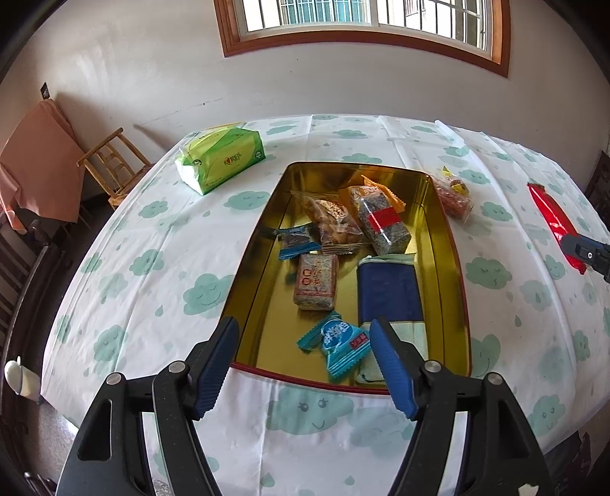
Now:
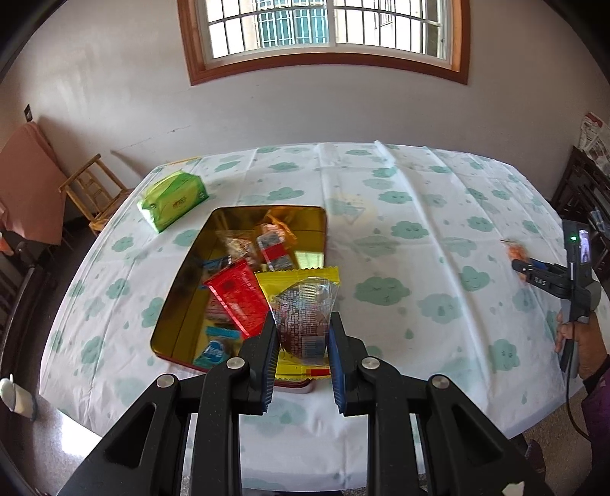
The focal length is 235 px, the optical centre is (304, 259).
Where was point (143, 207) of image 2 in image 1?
[184, 163]
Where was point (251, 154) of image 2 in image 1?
[307, 120]
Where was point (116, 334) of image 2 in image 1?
[145, 322]
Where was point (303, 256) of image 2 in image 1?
hidden
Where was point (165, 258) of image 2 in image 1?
[214, 224]
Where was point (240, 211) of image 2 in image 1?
[320, 169]
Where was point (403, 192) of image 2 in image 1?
[479, 173]
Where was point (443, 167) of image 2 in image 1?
[504, 154]
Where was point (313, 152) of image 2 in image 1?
[377, 123]
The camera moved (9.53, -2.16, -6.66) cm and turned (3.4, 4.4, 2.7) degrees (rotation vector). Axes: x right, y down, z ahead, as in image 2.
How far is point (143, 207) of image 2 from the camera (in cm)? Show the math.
In image 1: (184, 163)
Lens distortion: too large to triangulate
Estimated depth: about 37.0 cm
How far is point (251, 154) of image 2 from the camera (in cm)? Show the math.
In image 1: (307, 120)
Lens distortion: too large to triangulate
Estimated depth: about 58.6 cm
